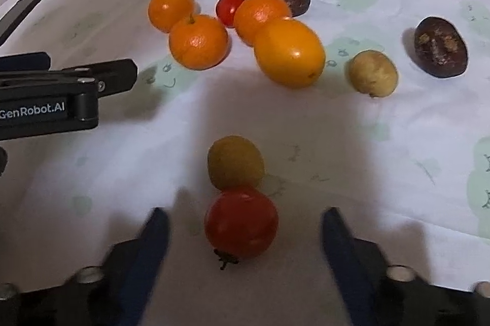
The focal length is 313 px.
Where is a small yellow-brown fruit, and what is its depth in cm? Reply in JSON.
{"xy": [235, 162], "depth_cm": 13.1}
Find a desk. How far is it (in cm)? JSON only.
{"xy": [423, 218], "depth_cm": 12.1}
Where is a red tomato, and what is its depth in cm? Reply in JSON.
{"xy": [241, 223], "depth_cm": 10.9}
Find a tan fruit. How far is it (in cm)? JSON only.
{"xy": [373, 73], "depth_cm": 15.6}
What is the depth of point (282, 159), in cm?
15.3
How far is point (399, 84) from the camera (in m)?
0.17
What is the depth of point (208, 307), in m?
0.11
